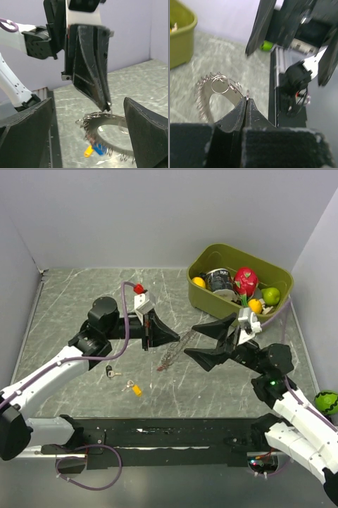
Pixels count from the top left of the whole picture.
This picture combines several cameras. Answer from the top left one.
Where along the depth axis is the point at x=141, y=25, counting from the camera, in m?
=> 0.814
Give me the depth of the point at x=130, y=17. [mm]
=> 771
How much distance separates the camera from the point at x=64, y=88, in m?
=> 0.819
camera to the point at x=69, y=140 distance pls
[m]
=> 0.513
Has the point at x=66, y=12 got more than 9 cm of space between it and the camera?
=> Yes.
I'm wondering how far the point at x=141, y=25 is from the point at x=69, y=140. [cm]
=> 75.9
